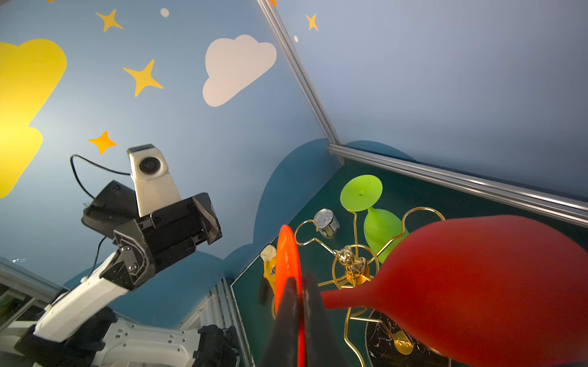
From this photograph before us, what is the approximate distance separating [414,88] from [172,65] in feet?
2.26

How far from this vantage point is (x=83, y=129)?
569mm

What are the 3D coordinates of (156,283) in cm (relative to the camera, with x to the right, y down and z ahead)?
(-50.6, 39.5, 75.1)

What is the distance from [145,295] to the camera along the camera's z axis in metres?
0.74

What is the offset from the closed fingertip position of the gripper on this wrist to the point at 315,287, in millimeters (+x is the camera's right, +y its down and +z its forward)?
(9, -5, -11)

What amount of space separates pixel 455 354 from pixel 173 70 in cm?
79.1

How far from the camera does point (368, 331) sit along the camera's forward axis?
459mm

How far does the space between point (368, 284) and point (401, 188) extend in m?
0.65

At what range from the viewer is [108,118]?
589 mm

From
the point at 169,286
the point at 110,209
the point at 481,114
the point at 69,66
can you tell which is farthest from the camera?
the point at 169,286

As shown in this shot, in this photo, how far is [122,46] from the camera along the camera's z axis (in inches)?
22.45

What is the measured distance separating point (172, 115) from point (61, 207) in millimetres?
384

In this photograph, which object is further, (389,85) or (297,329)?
(389,85)

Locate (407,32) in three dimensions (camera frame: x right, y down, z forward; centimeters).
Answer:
(23.4, -26.5, 43.3)

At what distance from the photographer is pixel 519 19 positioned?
0.30 meters

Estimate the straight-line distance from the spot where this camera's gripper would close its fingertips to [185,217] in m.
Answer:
0.23

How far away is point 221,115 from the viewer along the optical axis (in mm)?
726

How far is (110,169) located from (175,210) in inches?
21.01

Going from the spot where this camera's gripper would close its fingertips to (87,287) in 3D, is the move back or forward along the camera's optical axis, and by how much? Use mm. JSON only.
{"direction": "forward", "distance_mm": 254}

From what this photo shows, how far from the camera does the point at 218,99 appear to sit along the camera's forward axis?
71.1 cm

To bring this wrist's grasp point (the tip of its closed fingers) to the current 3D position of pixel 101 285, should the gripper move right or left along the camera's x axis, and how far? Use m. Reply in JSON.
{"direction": "left", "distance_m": 0.321}

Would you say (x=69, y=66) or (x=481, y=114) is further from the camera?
(x=69, y=66)

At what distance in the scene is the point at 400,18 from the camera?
16.70 inches

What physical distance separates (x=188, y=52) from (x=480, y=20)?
2.346ft

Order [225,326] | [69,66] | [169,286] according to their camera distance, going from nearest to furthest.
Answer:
[69,66]
[225,326]
[169,286]

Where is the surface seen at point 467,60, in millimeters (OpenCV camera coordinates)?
(322, -188, 386)
